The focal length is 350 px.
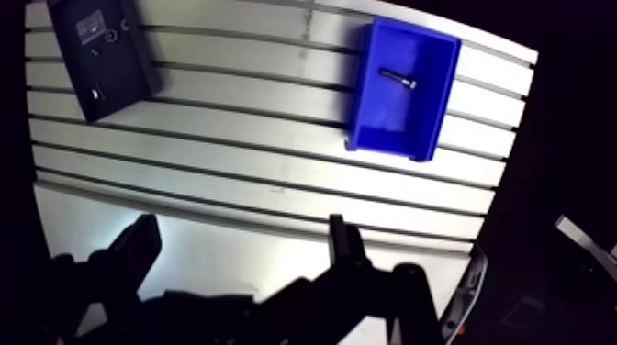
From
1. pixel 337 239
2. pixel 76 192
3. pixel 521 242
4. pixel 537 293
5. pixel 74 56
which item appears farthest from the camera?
pixel 537 293

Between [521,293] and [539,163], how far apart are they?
0.878m

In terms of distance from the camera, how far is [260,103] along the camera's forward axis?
1.491ft

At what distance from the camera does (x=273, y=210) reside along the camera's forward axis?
1.738ft

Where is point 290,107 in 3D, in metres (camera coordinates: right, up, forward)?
(-0.019, 0.097, 0.455)

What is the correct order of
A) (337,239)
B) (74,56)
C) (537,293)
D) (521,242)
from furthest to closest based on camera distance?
1. (537,293)
2. (521,242)
3. (74,56)
4. (337,239)

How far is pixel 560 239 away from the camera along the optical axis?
5.401 feet

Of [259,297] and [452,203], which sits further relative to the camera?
[259,297]

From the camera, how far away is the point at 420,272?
11.5cm

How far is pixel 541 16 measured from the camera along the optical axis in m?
1.161

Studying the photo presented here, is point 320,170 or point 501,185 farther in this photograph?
point 501,185

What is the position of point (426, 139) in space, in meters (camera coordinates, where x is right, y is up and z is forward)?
(0.148, 0.052, 0.410)

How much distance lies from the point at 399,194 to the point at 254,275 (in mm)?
268

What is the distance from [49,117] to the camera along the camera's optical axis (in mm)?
475

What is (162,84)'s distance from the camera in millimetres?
446

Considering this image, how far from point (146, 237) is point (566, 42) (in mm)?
1786

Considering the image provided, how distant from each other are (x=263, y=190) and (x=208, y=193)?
8.4 centimetres

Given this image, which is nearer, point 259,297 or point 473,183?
point 473,183

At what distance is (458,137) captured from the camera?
1.510 ft

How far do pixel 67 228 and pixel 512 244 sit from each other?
1.953 metres

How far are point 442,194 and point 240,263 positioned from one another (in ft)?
1.104

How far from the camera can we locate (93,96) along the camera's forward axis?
17.62 inches

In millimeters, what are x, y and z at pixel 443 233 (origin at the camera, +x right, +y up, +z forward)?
(223, -83, 531)
